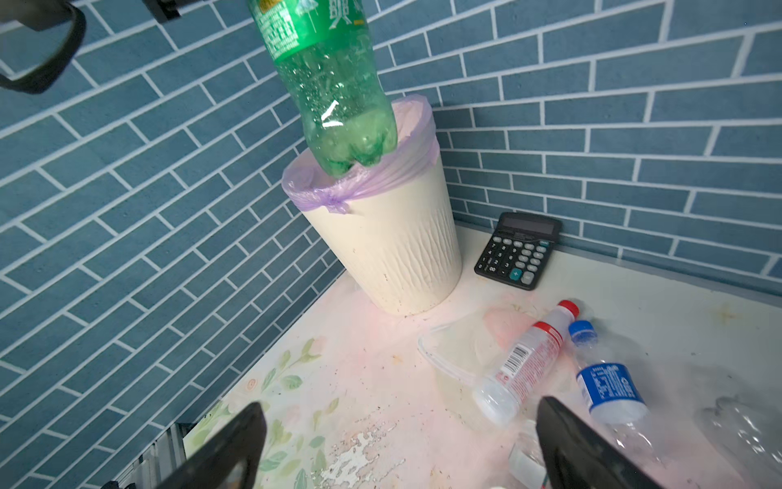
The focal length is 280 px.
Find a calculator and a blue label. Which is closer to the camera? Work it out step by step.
Calculator: at (514, 257), depth ≈ 53.1 cm
Blue label: at (604, 379), depth ≈ 31.9 cm
Comparison: 31.9 < 53.1
Closer to the camera: blue label
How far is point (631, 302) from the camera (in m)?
0.421
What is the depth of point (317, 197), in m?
0.364
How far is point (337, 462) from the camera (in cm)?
42.2
